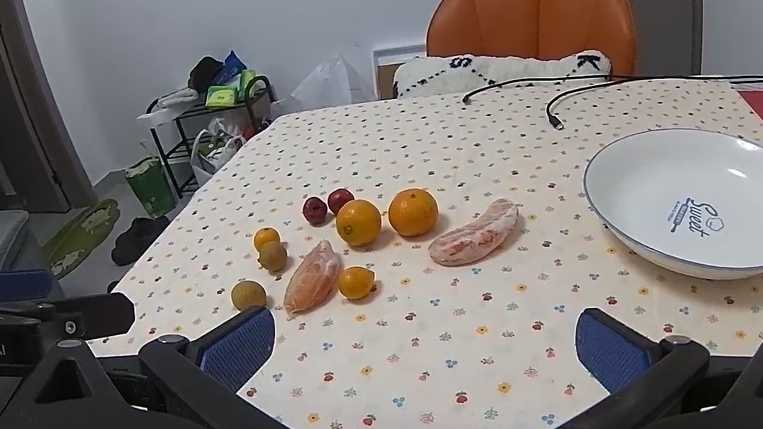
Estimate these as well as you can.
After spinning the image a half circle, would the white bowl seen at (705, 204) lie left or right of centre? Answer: left
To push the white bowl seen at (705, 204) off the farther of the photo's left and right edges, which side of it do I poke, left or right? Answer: right
